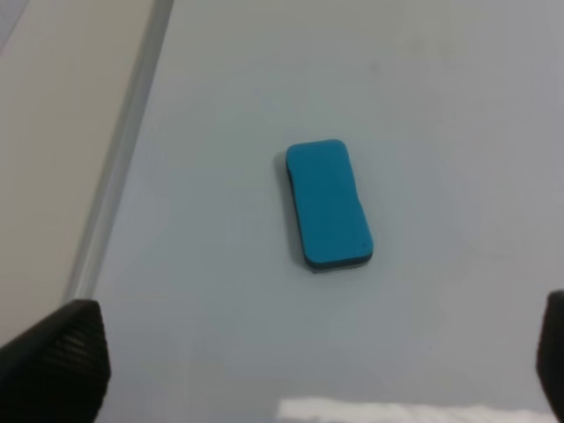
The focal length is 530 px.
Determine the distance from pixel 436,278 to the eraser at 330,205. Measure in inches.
3.4
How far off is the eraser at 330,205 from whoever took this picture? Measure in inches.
14.7
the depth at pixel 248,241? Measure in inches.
15.2
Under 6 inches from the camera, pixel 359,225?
no
